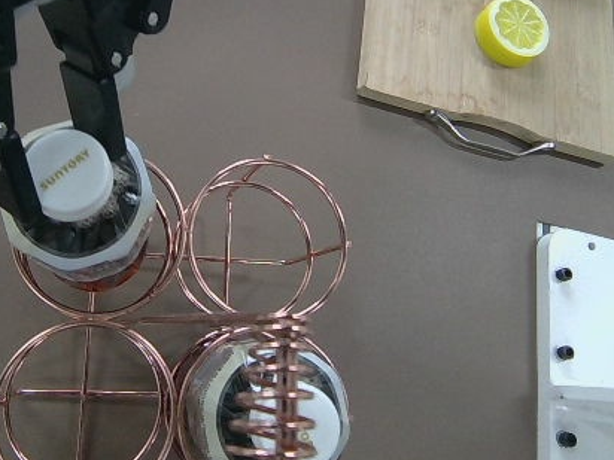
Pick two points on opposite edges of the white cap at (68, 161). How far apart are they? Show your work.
Physical size ≈ 4.0 cm
Opposite edges: (59, 129), (86, 217)
Apparent size = sqrt((86 - 59)^2 + (217 - 129)^2) = 92 px
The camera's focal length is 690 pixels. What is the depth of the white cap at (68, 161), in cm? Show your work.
Distance = focal length * physical size / apparent size = 690 * 4.0 / 92 = 30.0 cm
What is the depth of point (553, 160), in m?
0.586
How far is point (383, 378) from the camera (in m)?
0.489
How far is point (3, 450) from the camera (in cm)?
41.7
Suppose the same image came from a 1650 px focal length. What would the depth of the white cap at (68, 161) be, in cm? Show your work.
Distance = focal length * physical size / apparent size = 1650 * 4.0 / 92 = 71.7 cm
